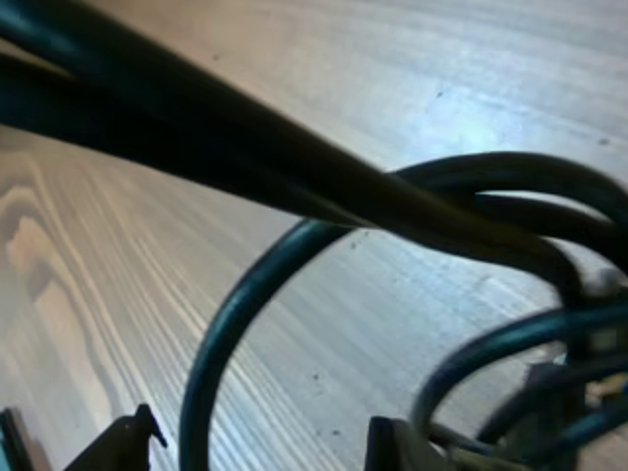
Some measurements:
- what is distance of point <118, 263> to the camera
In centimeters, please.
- 58 centimeters
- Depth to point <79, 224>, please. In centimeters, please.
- 64 centimeters
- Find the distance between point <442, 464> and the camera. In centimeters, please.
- 8 centimeters
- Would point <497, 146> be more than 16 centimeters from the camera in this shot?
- yes
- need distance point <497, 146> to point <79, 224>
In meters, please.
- 0.44 meters
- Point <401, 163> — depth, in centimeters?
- 42 centimeters
